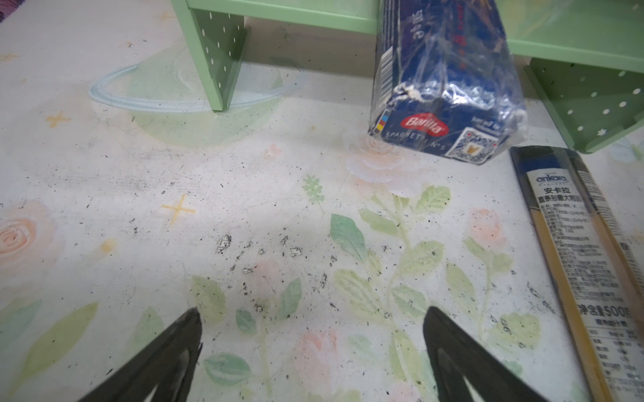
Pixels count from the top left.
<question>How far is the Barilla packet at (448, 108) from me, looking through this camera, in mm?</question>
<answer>108 mm</answer>
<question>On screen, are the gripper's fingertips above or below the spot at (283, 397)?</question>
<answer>Above</answer>
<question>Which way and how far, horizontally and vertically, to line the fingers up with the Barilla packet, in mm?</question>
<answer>Right: 64 mm, up: 74 mm</answer>
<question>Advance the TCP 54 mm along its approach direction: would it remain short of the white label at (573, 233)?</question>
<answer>Yep</answer>
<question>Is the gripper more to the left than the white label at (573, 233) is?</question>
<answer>Yep</answer>
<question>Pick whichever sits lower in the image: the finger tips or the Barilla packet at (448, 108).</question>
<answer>The finger tips</answer>
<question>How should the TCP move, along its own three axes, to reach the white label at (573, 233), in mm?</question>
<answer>Right: 265 mm, down: 50 mm, forward: 127 mm</answer>
